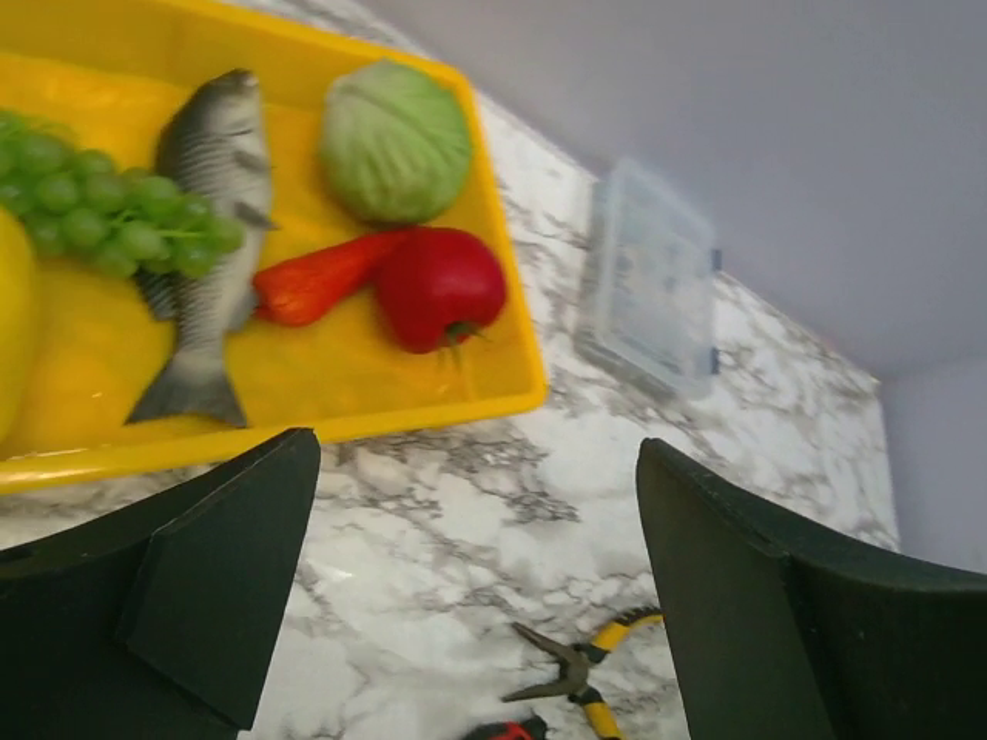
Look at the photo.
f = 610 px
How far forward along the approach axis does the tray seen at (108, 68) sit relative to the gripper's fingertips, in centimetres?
26.2 centimetres.
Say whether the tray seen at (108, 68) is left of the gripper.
yep
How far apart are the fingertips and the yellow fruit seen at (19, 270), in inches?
It's 8.7 inches.
